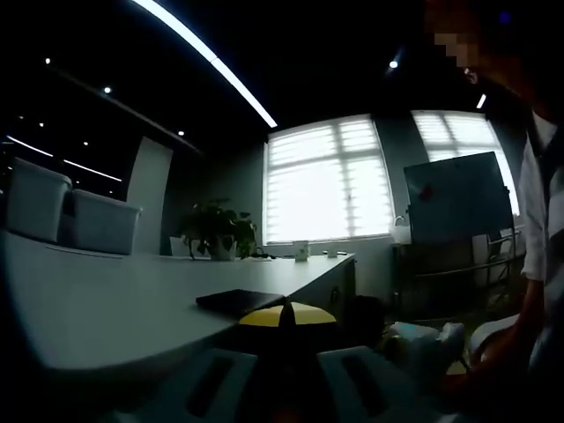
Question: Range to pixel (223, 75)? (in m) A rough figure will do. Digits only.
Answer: 1.54

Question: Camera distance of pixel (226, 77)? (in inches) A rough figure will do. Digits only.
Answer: 62

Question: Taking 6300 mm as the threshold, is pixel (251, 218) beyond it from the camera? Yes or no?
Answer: no

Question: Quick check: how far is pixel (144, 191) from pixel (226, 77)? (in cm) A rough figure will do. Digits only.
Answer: 216

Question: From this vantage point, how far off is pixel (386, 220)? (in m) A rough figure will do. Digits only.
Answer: 2.00

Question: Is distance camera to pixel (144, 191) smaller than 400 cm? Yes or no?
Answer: yes

